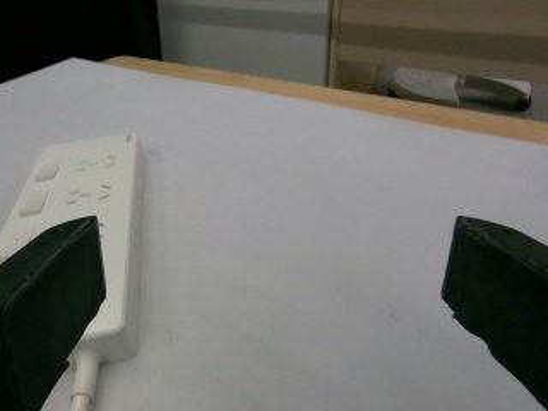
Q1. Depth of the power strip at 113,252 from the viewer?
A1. 209 millimeters.

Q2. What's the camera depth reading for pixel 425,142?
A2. 348 millimeters.

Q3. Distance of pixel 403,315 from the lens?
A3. 202 millimeters.

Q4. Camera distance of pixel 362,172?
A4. 313 millimeters.

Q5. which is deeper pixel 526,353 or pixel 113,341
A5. Pixel 113,341.

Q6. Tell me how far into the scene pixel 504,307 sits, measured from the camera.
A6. 80 millimeters.

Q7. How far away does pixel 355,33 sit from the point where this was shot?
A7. 1421 millimeters.

